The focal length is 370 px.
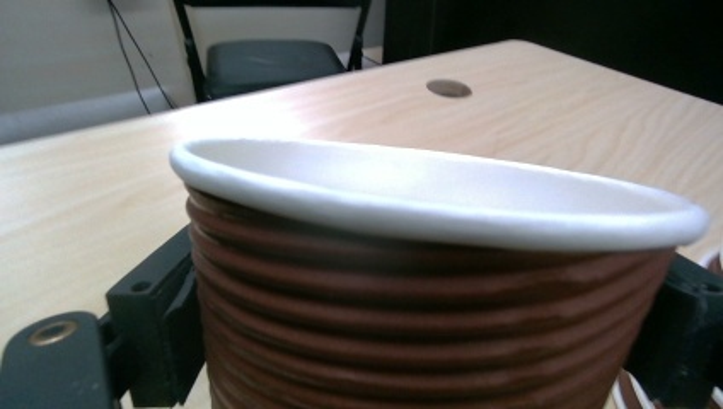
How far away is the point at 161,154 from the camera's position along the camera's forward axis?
0.272m

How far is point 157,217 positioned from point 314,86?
218 millimetres

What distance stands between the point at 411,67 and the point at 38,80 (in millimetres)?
1222

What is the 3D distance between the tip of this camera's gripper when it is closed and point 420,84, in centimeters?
32.8

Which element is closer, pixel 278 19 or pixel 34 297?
pixel 34 297

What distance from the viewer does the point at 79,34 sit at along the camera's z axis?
3.577ft

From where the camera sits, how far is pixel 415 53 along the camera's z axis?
1.430 metres

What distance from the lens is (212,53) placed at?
106.1 cm

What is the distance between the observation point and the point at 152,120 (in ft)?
1.010

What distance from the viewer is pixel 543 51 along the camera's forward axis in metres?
0.527

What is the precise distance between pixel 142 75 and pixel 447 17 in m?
1.095

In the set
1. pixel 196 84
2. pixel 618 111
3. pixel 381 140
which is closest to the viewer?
pixel 381 140

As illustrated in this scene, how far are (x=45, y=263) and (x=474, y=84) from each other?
405 millimetres

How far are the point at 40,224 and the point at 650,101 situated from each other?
0.563 metres

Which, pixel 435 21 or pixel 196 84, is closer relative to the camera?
pixel 196 84

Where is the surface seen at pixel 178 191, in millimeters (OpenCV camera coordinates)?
(-120, -9, 241)

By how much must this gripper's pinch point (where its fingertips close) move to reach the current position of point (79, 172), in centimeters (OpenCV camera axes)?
(-20.1, -2.9, 13.5)

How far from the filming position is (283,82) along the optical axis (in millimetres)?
952

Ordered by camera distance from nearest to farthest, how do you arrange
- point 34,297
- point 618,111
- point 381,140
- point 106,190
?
point 34,297 → point 106,190 → point 381,140 → point 618,111

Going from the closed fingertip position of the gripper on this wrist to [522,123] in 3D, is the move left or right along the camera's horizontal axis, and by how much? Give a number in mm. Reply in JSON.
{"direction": "right", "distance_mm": 142}

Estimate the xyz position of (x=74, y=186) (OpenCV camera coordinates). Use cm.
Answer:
(-18.7, -1.2, 23.8)

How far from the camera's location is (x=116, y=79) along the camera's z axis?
1.208m

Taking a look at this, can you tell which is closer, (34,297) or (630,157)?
(34,297)

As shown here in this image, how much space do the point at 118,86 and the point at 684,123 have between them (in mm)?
1451

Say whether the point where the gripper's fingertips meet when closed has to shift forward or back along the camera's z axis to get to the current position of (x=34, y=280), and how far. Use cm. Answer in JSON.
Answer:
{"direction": "forward", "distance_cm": 6.9}

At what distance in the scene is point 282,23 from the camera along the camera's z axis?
4.726 ft

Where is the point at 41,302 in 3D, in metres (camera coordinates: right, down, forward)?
(-0.152, 0.046, 0.174)
